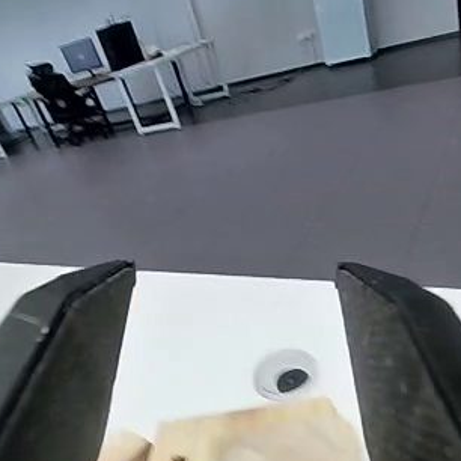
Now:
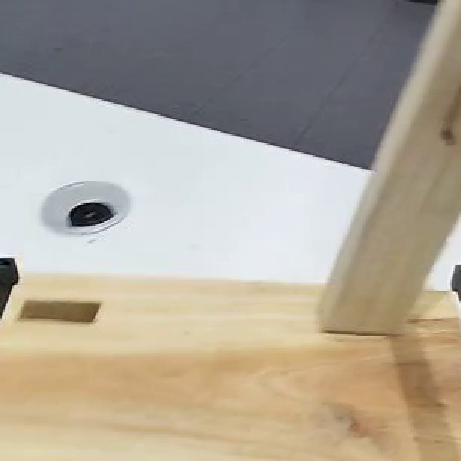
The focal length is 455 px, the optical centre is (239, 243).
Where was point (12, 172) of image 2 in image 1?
[219, 354]
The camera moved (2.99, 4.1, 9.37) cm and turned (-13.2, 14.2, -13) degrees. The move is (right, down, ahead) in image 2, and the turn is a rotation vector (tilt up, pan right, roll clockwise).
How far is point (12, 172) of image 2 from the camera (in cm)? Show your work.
In image 1: (219, 354)
Lens distortion: small
Corrected for the turn = (219, 354) rotated by (13.2, -14.2, 13) degrees = (92, 230)
Parallax in x = 92 - 12 = 80 px
Pixels from centre = 92 - 239 = -147 px
Depth = (focal length * move right - pixels from centre * move ahead) / parallax = (455 * 2.99 - (-147) * 9.37) / 80 = (1360.45 - (-1377.39)) / 80 = 2737.84 / 80 = 34.2 cm
